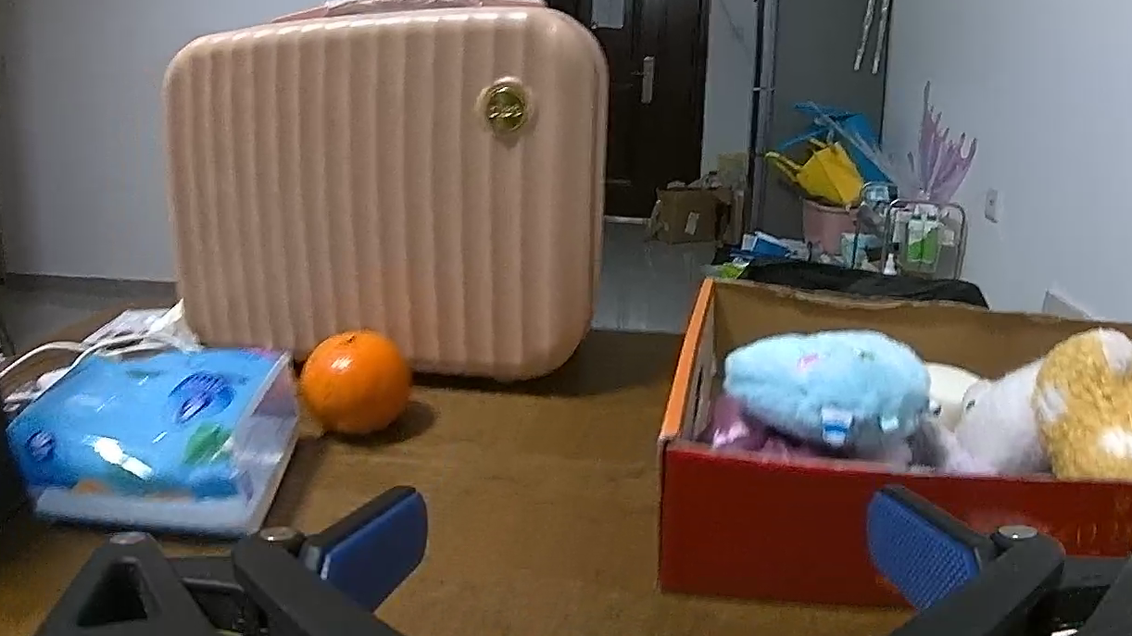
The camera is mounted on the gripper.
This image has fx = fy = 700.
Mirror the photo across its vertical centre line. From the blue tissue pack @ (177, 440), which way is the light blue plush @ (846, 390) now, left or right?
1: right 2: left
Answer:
2: left
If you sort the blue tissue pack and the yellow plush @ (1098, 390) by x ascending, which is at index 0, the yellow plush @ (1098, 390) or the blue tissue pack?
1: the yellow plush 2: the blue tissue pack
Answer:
2: the blue tissue pack
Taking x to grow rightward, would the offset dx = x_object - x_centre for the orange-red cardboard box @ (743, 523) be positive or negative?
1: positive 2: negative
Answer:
1: positive
